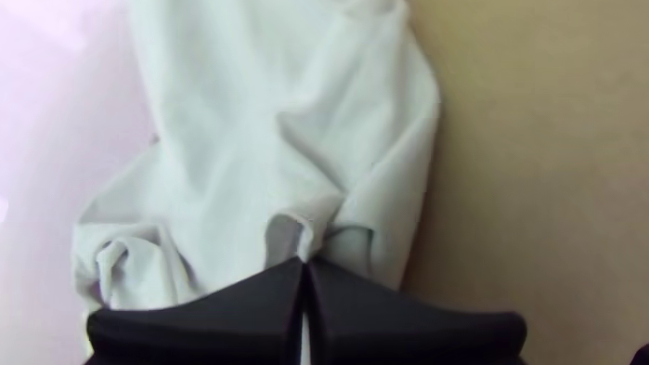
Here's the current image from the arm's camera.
Estimate the camera's range to the spot at pixel x=556, y=23. I need it in cm. Answer: ~15 centimeters
Estimate the camera's range to the t-shirt at x=233, y=111. I need it in cm. Answer: ~23 centimeters
Estimate the camera's range to the spot at pixel x=551, y=124. I need it in cm. Answer: ~13 centimeters
Estimate the camera's range to the spot at pixel x=489, y=136. I need it in cm. Answer: ~15 centimeters
